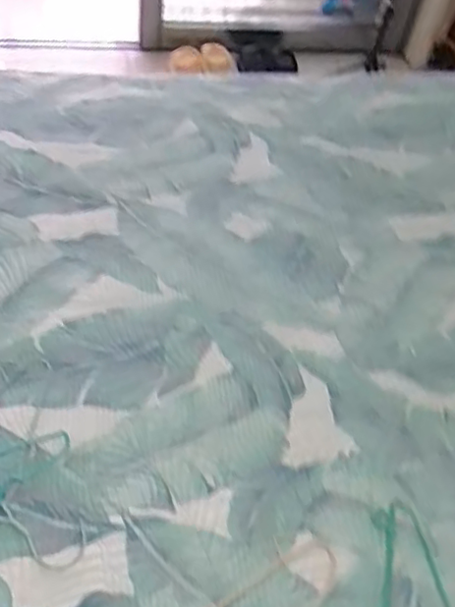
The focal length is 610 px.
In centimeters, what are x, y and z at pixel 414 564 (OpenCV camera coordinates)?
(21.2, 29.9, 69.8)

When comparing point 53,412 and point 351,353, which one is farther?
point 351,353

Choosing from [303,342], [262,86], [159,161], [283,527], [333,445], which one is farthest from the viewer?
[262,86]

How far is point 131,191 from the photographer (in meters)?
1.055

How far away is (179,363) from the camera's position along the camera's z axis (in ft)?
2.738

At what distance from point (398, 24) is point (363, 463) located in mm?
1953

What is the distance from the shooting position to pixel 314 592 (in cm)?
65.7

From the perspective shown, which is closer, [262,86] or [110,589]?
[110,589]

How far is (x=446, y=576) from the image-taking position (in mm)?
694

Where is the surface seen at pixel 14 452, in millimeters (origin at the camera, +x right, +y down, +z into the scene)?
(-260, 182, 713)

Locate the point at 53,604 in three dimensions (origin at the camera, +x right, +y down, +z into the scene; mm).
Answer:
(-182, 316, 604)

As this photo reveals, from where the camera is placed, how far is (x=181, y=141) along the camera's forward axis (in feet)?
3.803

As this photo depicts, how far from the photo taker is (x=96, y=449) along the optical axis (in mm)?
734

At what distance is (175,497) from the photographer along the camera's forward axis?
0.708 meters

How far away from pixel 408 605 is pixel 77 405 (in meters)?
0.452

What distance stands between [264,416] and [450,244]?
0.501m

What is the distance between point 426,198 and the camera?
1160mm

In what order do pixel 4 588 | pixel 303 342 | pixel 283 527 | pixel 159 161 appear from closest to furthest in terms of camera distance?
pixel 4 588 < pixel 283 527 < pixel 303 342 < pixel 159 161

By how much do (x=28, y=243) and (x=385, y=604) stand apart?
70.3 cm

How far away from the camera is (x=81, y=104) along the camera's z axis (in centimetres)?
117.0

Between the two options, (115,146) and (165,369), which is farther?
(115,146)

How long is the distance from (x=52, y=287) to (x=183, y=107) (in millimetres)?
513

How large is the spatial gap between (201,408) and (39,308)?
0.916 ft
